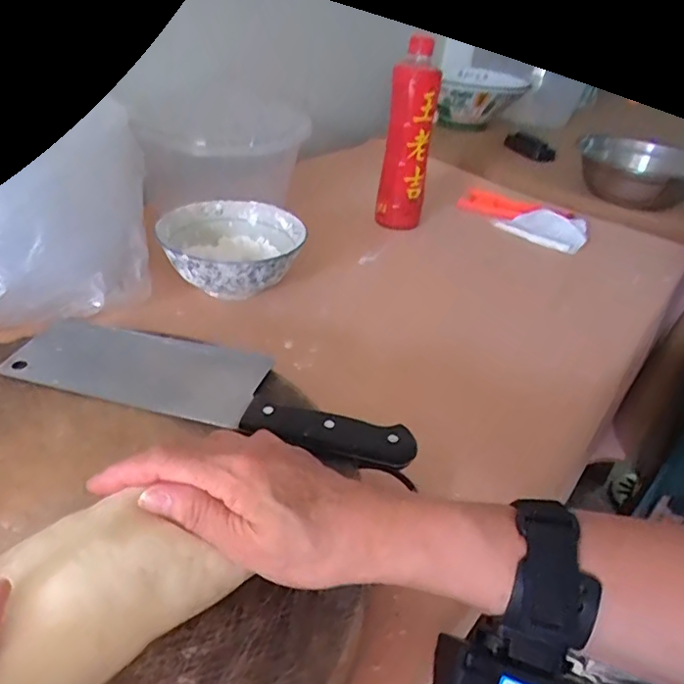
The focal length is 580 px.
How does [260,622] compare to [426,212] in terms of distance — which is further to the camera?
[426,212]

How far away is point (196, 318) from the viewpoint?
55.1cm

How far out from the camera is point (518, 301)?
1038mm

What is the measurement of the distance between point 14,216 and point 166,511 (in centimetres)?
32.3

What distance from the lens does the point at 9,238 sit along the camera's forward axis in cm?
46.5

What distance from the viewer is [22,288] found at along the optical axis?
19.17 inches

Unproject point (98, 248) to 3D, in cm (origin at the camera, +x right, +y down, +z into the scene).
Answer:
(-22.3, -8.6, 52.8)

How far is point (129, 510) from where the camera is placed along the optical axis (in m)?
0.256

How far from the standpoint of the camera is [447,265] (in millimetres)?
1035

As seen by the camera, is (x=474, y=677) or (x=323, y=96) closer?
(x=474, y=677)

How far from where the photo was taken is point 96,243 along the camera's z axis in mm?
525

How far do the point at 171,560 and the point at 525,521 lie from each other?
0.161 m

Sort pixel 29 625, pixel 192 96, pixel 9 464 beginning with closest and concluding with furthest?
pixel 29 625 < pixel 9 464 < pixel 192 96

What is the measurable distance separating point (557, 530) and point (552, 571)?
19 millimetres

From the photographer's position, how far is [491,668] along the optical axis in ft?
0.861

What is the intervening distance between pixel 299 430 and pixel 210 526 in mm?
115

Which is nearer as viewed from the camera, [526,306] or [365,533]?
[365,533]

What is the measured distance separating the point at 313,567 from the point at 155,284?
386 millimetres

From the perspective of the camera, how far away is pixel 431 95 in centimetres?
68.7

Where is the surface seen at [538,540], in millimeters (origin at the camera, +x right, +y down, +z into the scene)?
(90, 91, 263)

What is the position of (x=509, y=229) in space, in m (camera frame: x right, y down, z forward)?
(0.244, -0.164, 0.843)

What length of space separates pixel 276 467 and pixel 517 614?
0.127 m

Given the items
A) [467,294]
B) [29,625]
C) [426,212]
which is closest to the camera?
[29,625]
